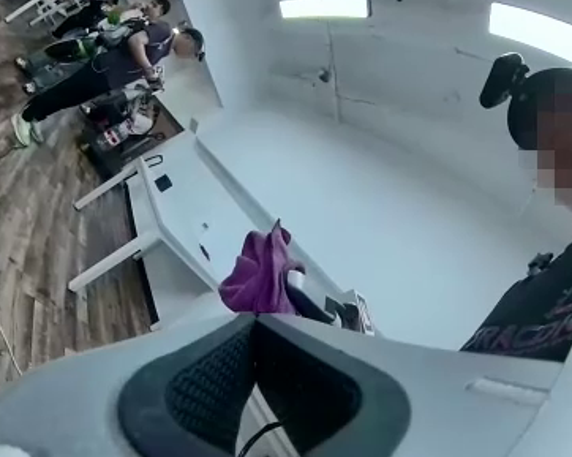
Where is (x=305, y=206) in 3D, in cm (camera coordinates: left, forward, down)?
(-18.5, 221.7, -20.3)

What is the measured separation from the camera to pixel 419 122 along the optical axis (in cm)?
212.8

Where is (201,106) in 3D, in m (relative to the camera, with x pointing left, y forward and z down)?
(1.475, 3.733, -2.161)

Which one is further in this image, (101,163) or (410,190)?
(101,163)

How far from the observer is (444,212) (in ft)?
6.21

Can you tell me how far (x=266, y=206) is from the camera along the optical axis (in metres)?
2.30

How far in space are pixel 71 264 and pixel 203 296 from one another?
108.8 centimetres

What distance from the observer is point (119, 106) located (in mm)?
2895

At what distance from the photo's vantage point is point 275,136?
2969 millimetres

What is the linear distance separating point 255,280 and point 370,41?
2.81 metres

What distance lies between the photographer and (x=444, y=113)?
1893 mm

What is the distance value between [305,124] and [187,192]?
5.921 ft

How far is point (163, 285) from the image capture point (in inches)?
83.47

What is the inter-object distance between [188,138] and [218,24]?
1.89m

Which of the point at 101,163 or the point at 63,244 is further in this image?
the point at 101,163

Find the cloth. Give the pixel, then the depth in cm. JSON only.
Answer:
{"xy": [263, 272], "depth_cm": 23.6}

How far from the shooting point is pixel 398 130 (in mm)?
2363

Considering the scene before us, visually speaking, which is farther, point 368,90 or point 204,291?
point 368,90
